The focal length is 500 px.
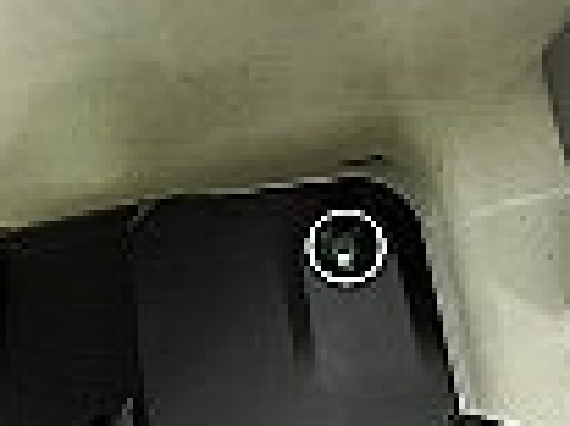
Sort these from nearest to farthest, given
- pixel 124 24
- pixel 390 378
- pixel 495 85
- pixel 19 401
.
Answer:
pixel 390 378, pixel 19 401, pixel 495 85, pixel 124 24

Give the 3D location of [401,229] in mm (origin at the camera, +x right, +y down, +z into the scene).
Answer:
(77, 11, 352)

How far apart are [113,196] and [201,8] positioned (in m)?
0.298

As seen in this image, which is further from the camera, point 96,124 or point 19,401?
point 96,124

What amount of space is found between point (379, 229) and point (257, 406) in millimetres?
154

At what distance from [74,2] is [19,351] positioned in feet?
1.771

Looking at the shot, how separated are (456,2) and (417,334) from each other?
1.485 feet

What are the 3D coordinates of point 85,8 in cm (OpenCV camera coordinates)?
(-30.2, -31.2, 72.9)

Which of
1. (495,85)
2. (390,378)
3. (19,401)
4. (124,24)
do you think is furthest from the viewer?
(124,24)

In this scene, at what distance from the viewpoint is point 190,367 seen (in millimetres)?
373

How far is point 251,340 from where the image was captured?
0.367m

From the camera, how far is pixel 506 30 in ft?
2.018

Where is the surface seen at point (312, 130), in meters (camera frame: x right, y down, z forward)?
(0.034, -0.108, 0.659)

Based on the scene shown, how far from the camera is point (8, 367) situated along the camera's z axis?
1.487 ft

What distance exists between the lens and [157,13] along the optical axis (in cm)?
70.7

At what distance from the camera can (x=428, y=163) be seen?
24.60 inches

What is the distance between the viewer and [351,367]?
352 mm

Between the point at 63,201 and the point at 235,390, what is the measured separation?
1.621 ft

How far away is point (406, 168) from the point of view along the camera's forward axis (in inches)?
24.80

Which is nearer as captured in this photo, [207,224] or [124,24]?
[207,224]

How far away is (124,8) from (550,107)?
0.576 meters

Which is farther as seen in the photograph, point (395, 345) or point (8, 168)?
point (8, 168)

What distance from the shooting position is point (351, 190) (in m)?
0.358
